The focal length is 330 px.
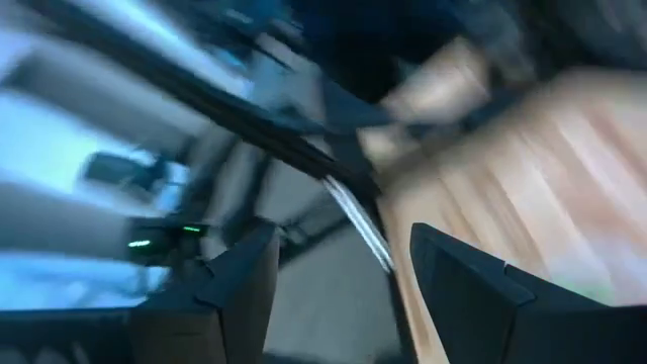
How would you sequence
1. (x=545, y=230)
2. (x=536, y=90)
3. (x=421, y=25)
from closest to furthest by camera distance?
1. (x=545, y=230)
2. (x=536, y=90)
3. (x=421, y=25)

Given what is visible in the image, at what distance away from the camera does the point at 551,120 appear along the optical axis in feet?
1.30

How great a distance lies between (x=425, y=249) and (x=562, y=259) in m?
0.33

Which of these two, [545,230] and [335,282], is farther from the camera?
[335,282]

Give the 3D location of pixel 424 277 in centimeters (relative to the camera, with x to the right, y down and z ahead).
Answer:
(3.0, 2.8, 9.6)

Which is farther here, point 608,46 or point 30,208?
point 30,208

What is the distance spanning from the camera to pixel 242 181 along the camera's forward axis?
62.1 centimetres

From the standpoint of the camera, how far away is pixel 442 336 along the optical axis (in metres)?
0.09

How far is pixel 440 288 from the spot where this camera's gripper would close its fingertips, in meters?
0.03

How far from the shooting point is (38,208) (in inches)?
97.63

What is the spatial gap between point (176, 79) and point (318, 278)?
1.335 ft

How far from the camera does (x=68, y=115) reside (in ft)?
9.36

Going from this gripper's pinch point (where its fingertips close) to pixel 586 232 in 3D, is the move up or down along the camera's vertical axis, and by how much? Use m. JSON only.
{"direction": "down", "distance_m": 0.032}

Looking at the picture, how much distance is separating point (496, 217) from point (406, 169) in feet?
0.53

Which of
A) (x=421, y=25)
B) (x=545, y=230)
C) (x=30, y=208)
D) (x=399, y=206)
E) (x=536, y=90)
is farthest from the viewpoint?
(x=30, y=208)

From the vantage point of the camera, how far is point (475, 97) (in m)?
0.47

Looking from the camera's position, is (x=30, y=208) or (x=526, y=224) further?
(x=30, y=208)

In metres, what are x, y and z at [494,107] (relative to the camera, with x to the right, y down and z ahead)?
(0.233, -0.101, 0.442)

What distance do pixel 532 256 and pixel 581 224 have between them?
0.06 m

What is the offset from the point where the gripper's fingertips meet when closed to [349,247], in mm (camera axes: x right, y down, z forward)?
(35, 94, 461)

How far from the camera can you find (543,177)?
37.9cm

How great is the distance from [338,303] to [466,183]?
0.28 metres

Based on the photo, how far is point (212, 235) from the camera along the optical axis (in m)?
0.59

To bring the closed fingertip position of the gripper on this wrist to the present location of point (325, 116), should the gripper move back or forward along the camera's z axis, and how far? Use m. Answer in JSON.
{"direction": "forward", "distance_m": 0.321}

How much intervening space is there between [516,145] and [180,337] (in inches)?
18.25

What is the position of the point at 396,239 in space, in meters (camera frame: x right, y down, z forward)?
(0.112, 0.087, 0.501)

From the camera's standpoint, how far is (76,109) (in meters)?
2.89
